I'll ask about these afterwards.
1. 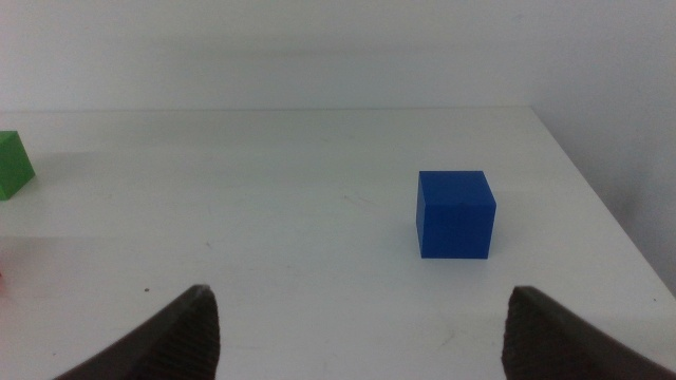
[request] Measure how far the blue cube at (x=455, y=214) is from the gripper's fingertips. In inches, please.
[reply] 9.7
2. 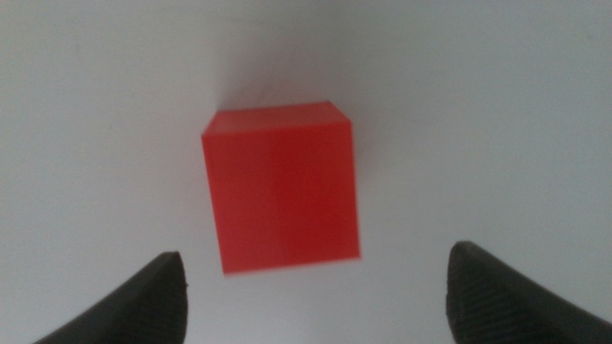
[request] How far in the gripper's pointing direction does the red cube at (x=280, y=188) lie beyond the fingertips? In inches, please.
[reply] 1.1
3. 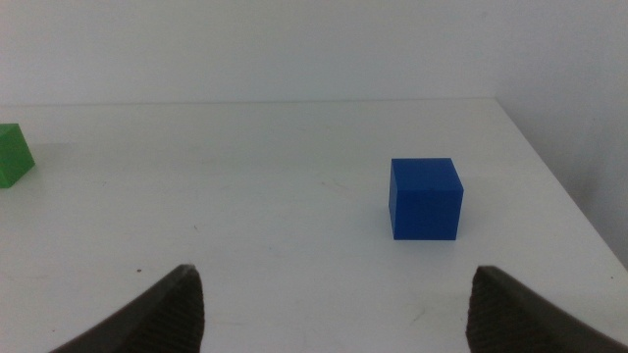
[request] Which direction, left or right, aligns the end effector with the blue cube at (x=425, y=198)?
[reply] right
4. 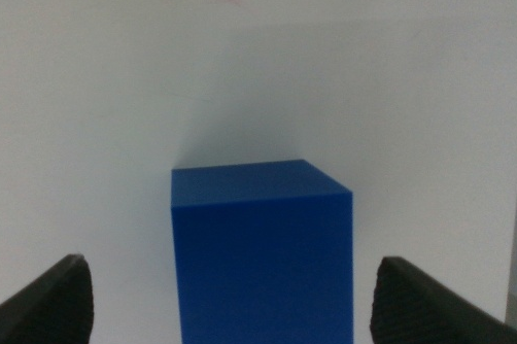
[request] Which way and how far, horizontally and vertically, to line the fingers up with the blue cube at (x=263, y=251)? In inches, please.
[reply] right by 0.3, then up by 0.1
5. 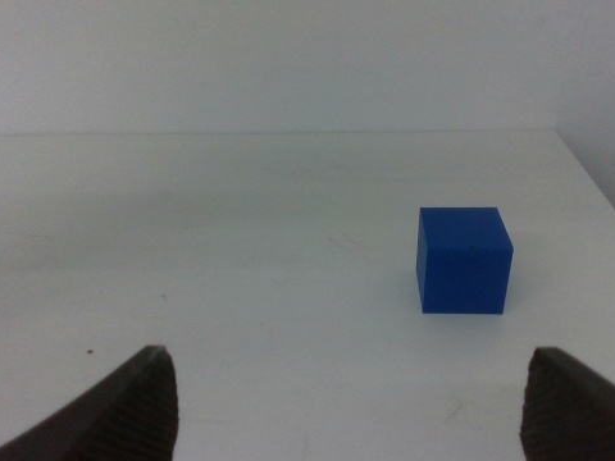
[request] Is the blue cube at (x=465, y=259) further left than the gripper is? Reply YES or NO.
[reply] NO
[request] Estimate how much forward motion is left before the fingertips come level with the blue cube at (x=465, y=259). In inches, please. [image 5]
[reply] 8.8
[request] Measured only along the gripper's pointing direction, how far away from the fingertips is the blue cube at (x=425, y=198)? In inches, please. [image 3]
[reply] 8.7
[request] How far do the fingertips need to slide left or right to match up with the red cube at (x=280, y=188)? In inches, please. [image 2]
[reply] left by 0.5
